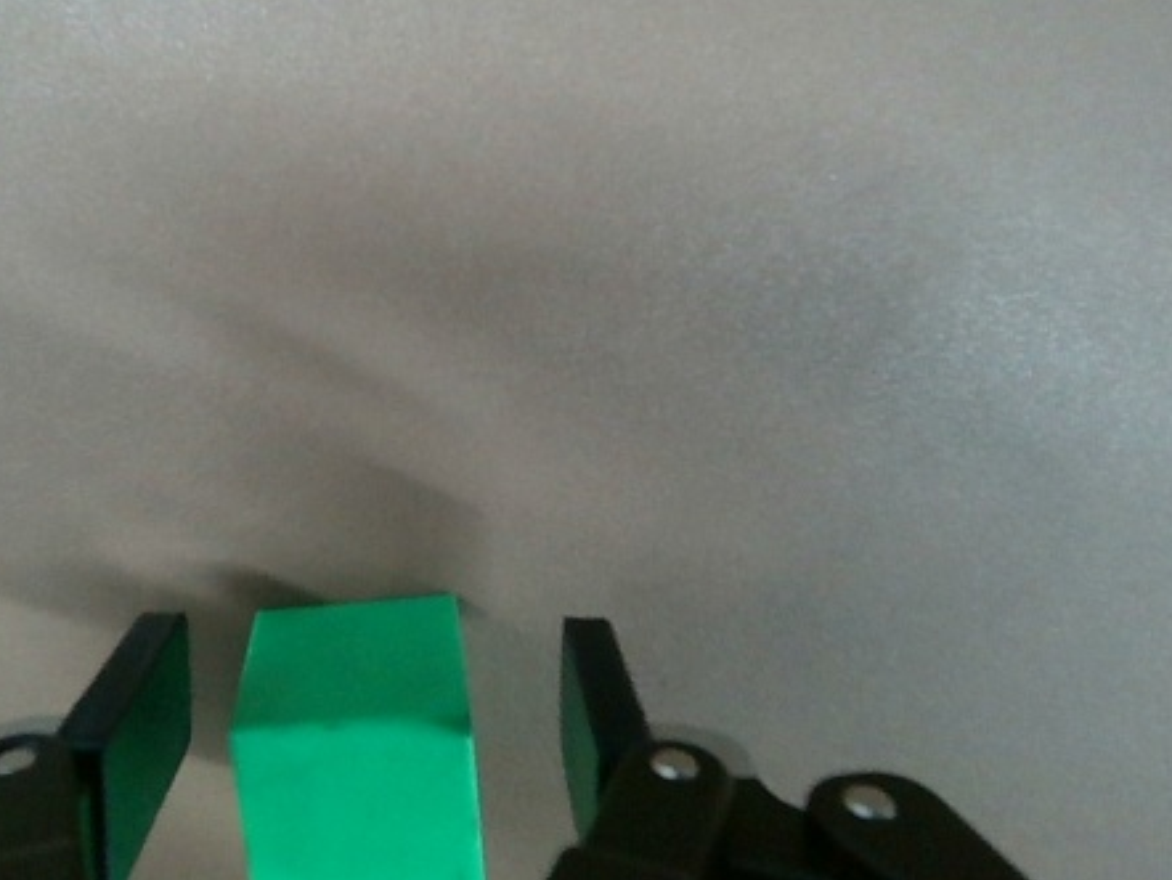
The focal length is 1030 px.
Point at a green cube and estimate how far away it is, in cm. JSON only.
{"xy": [351, 740], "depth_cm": 13.2}
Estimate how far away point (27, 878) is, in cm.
8.7
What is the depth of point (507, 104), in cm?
13.5
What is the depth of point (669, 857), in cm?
9.2
